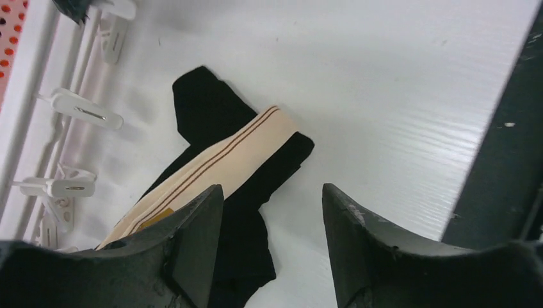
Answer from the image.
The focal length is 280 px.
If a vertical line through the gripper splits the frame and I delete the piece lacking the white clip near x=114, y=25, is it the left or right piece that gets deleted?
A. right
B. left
A
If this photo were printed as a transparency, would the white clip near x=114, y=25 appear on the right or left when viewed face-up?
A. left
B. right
A
